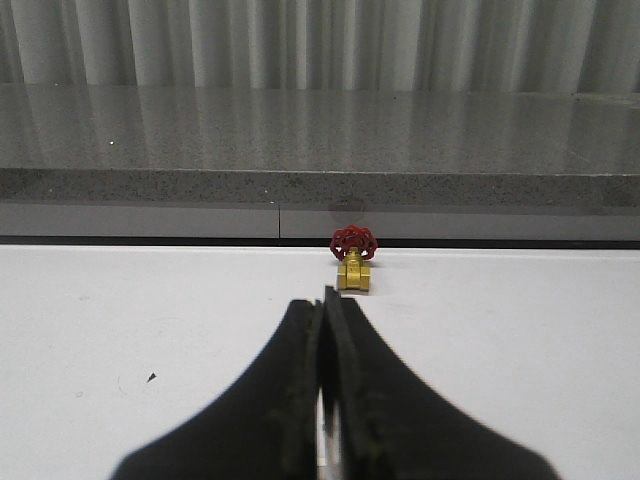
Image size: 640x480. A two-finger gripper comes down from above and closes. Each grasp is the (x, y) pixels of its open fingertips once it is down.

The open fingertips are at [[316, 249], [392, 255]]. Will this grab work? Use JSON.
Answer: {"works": false, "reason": "blocked"}

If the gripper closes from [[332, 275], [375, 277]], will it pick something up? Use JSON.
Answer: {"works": true}

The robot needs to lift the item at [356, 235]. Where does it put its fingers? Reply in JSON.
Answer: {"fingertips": [[330, 269], [385, 284]]}

